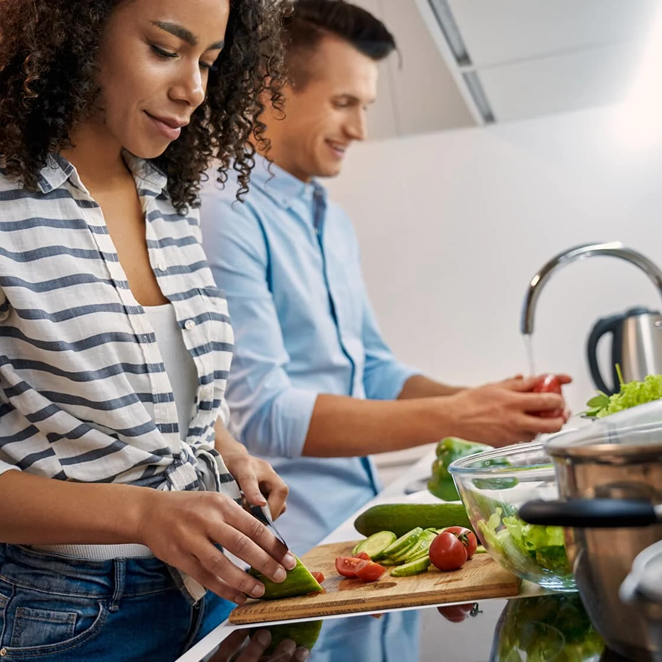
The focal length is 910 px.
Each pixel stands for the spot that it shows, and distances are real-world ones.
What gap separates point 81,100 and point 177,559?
0.53m

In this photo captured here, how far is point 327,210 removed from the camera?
79.6 inches

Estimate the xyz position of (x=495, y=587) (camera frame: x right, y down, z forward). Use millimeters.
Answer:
(163, 255, 900)

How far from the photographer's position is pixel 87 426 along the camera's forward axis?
1014 mm

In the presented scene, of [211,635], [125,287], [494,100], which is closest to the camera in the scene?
[211,635]

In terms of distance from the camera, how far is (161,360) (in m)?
1.07

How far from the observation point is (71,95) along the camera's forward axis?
1047 millimetres

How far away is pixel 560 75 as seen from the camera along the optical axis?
220 cm

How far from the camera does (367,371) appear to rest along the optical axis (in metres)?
2.20

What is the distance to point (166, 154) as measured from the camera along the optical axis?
1294 millimetres

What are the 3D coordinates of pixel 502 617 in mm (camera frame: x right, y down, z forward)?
(155, 259, 822)

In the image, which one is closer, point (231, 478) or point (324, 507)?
point (231, 478)

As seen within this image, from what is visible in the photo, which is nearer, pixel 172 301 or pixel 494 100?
pixel 172 301

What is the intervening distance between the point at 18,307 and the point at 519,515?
0.62m

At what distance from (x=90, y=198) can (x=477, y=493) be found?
1.87ft

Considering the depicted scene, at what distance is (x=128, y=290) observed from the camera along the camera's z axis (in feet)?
3.52

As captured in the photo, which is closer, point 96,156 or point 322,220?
point 96,156

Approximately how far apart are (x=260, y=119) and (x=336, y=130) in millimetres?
165

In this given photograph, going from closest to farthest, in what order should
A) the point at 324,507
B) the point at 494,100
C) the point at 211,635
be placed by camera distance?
the point at 211,635 < the point at 324,507 < the point at 494,100

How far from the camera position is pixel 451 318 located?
2912 millimetres

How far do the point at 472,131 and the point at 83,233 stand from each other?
200cm

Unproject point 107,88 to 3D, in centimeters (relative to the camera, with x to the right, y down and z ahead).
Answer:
(-26, -29, 107)

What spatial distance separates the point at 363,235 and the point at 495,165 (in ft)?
1.56
